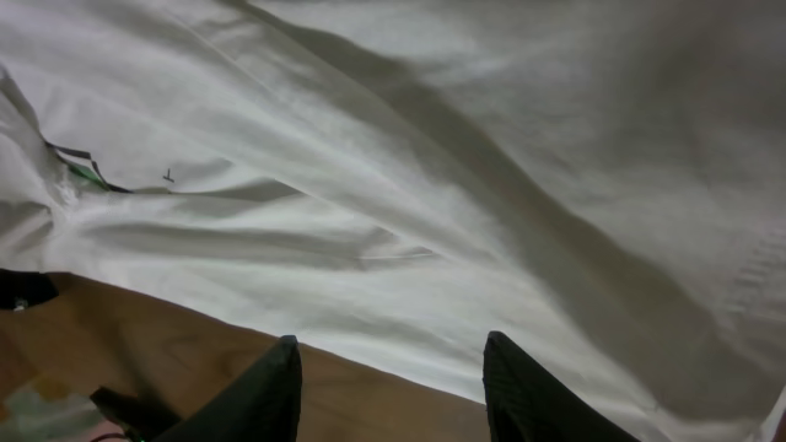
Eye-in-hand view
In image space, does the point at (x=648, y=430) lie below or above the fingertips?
below
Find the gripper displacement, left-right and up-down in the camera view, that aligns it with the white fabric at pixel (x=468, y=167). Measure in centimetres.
3.1 cm right, 2.4 cm up
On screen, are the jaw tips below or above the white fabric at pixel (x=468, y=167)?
below
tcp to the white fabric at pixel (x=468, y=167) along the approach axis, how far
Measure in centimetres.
8.2 cm
